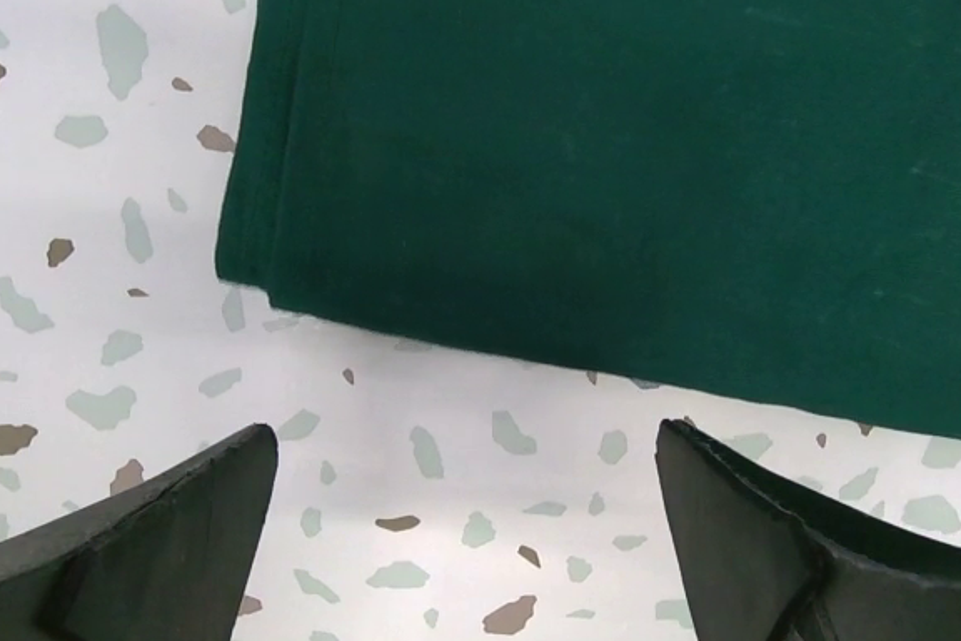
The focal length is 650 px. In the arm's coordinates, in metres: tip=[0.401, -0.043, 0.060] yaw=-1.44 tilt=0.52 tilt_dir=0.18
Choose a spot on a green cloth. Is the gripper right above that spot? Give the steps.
Green cloth: pixel (709, 154)
Going straight down, the gripper lands at: (477, 355)
Gap right in the picture ≈ 0.061 m
Gap up in the picture ≈ 0.059 m
Picture right, in the arm's axes = (cos(yaw), sin(yaw)) = (cos(-1.44), sin(-1.44)) = (0.130, -0.991)
Picture up, in the arm's axes = (-sin(yaw), cos(yaw)) = (0.991, 0.130)
Move = gap right · picture right + gap up · picture up = 0.061 · (0.130, -0.991) + 0.059 · (0.991, 0.130) = (0.066, -0.053) m
Target = tip + move = (0.401, -0.043) + (0.066, -0.053) = (0.467, -0.096) m
Length of the move = √(0.066² + (-0.053)²) = 0.085 m
Lined up (within 0.02 m)? 0.085 ≥ 0.02, so no
